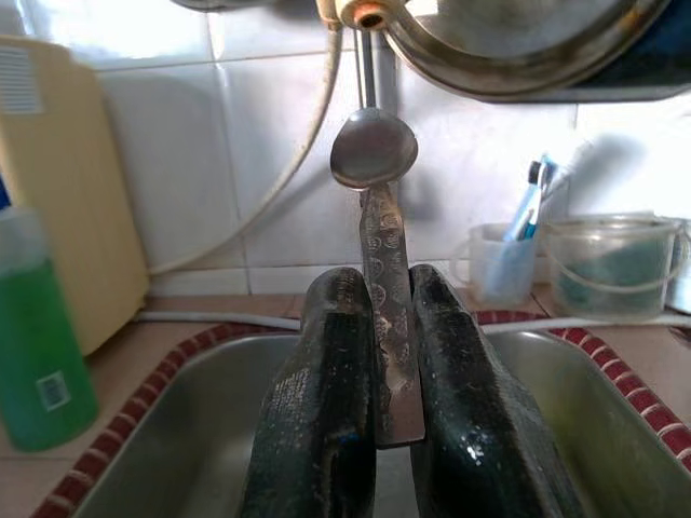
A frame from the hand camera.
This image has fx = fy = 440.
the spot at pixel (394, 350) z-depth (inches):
3
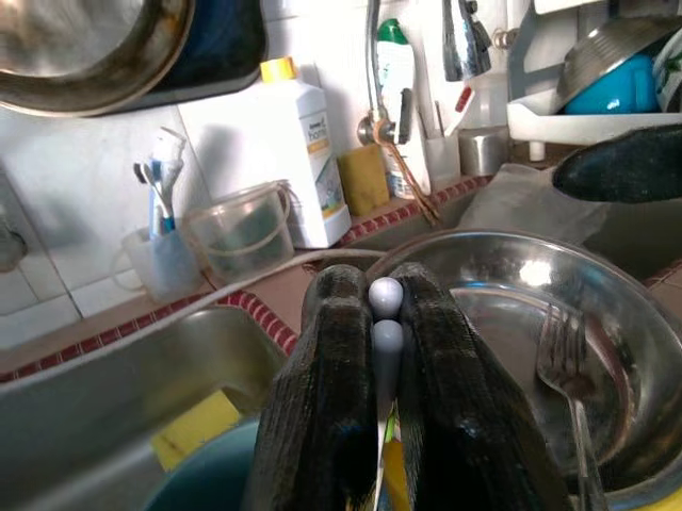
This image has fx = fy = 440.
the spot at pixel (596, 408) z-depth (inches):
7
